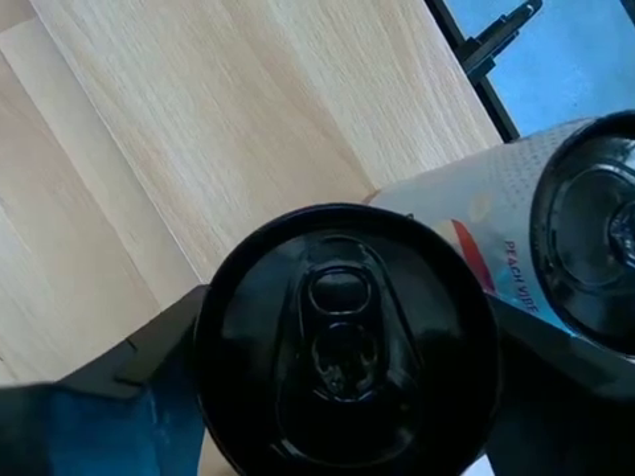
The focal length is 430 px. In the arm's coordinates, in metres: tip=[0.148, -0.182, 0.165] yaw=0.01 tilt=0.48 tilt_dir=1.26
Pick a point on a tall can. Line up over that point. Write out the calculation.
Tall can: at (347, 331)
Spot straight below the gripper: (331, 312)
Gap right in the picture ≈ -0.003 m
Gap up in the picture ≈ -0.002 m
Picture right, in the arm's axes = (cos(yaw), sin(yaw)) = (cos(0.01), sin(0.01)) = (1.000, 0.010)
Picture up, in the arm's axes = (-sin(yaw), cos(yaw)) = (-0.010, 1.000)
Move = gap right × picture right + gap up × picture up = -0.003 × (1.000, 0.010) + (-0.002) × (-0.010, 1.000) = (-0.003, -0.002) m
Goal = tip + move = (0.148, -0.182) + (-0.003, -0.002) = (0.145, -0.184) m
Length of the move = √((-0.003)² + (-0.002)²) = 0.004 m
Already lined up (within 0.02 m)? 0.004 < 0.02, so yes
